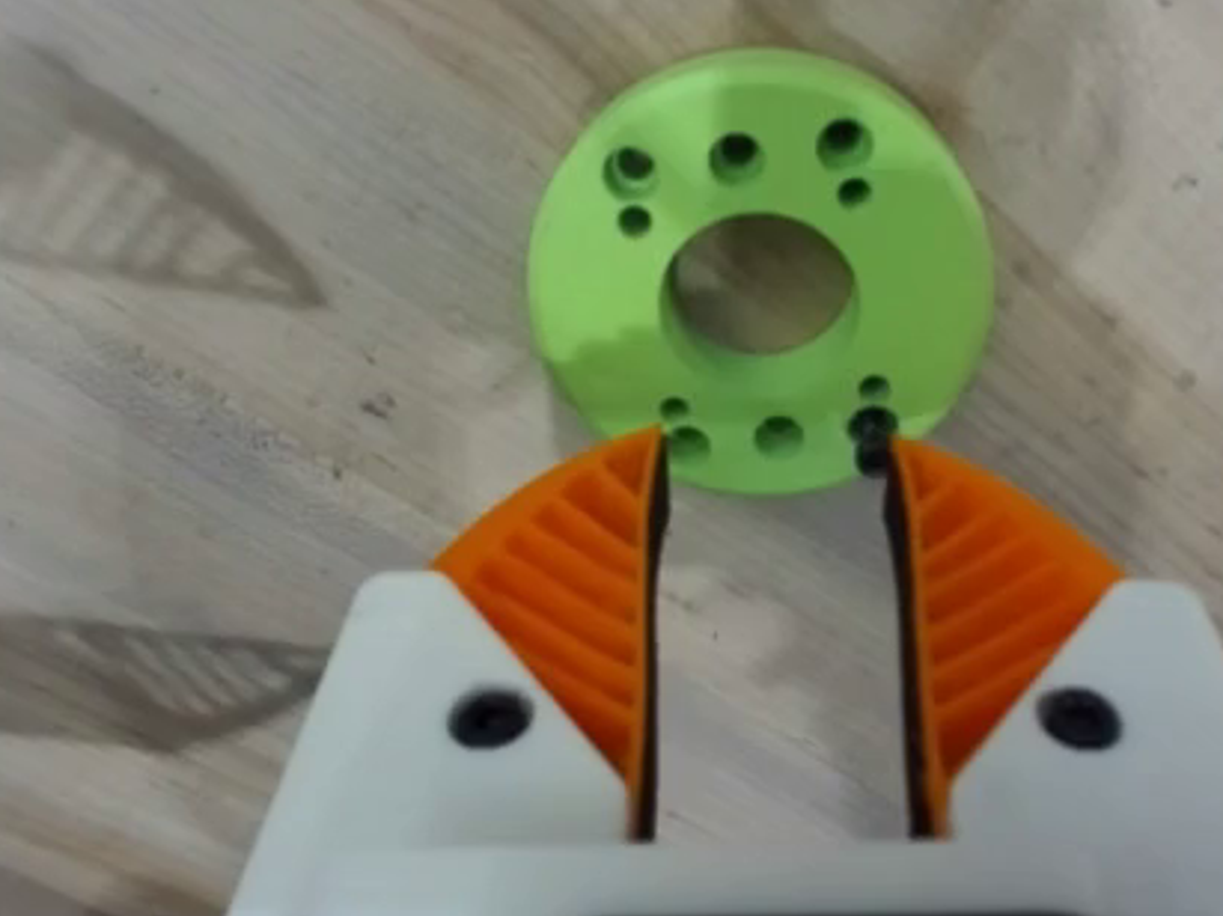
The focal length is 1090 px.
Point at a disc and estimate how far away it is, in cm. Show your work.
Position in the image: (923, 245)
Opposite edges: (560, 166), (967, 376)
Apparent span = √((967 - 560)² + (376 - 166)²) = 458 px
Actual span ≈ 8.6 cm
Depth = focal length × actual span / apparent span = 1090 × 8.6 / 458 = 20.5 cm
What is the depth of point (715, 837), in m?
0.310
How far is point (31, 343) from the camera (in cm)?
23.2
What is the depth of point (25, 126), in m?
0.208
